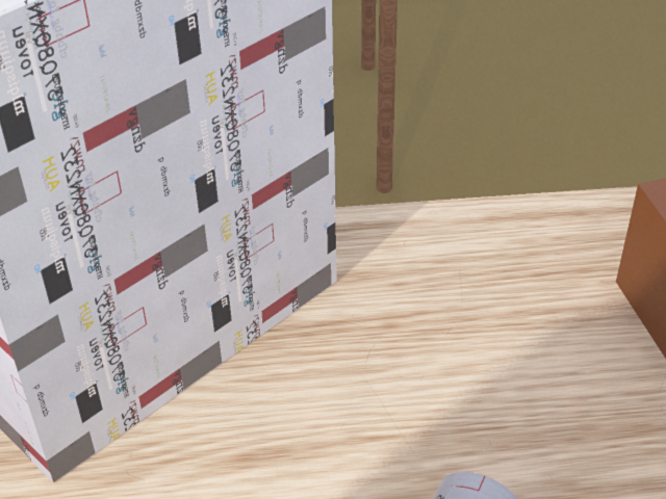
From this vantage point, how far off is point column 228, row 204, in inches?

17 inches

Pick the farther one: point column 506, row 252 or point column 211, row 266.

Point column 506, row 252

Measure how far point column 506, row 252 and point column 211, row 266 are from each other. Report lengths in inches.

6 inches

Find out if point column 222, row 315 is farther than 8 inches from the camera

Yes

